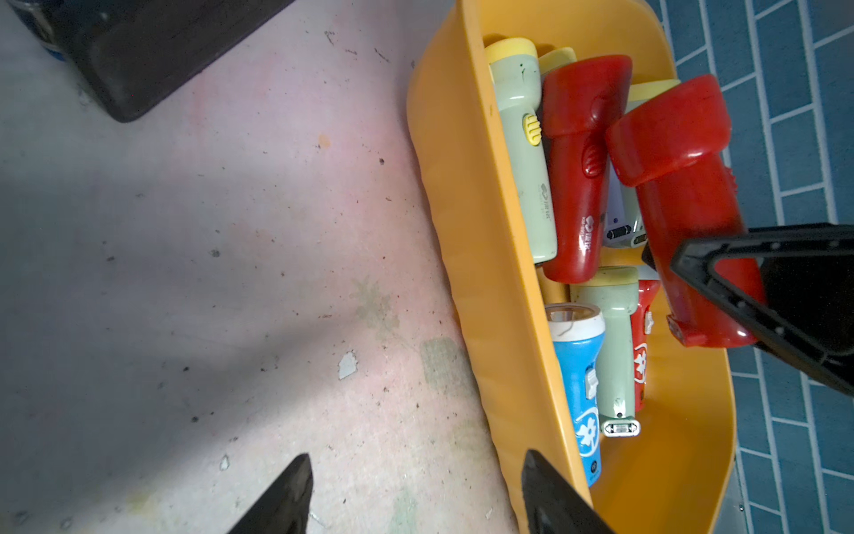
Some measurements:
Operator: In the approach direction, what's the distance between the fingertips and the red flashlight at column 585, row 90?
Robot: 13.7 centimetres
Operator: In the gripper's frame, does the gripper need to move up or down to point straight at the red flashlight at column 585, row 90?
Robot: Up
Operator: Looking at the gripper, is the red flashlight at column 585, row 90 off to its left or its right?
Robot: Right
